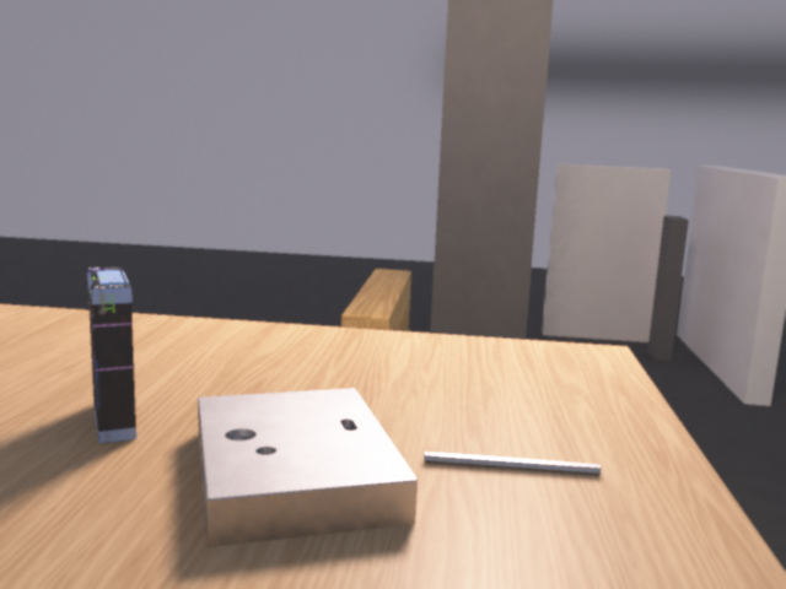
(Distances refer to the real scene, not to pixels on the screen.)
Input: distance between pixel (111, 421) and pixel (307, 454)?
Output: about 10 centimeters
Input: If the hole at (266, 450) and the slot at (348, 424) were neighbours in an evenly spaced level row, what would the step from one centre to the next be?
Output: about 4 centimeters
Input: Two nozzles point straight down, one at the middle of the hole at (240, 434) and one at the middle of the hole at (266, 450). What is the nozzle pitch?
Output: about 2 centimeters
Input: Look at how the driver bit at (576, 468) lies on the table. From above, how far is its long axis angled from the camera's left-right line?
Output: about 5°
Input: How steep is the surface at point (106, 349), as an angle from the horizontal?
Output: about 90°
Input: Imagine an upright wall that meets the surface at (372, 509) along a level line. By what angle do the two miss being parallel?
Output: about 0°
